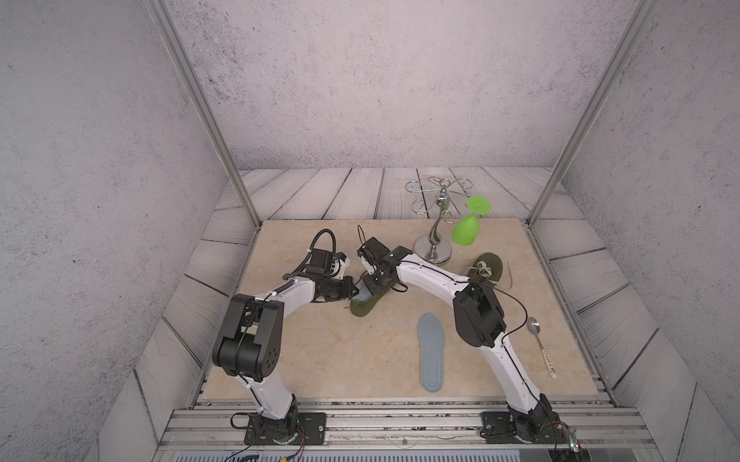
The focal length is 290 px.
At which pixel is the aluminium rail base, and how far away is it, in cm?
(384, 423), 76.1 cm
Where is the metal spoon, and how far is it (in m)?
(552, 372), 0.828 m
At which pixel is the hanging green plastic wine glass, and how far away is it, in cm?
(465, 230), 96.6 cm
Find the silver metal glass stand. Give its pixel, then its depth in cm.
(438, 194), 92.4 cm
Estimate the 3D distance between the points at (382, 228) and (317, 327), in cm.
48.9
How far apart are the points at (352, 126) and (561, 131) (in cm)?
69.7
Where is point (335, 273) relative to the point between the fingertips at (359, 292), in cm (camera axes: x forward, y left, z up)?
-9.6, 6.4, 7.3
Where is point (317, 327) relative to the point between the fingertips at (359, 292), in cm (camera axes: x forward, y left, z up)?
-1.4, 13.3, -11.2
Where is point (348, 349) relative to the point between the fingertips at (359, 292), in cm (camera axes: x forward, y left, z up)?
-6.3, 2.9, -16.4
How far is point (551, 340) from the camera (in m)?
0.90
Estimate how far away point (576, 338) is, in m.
0.92
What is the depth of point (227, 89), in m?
0.87
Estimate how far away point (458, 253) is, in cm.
112.9
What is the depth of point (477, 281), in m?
0.60
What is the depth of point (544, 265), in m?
1.11
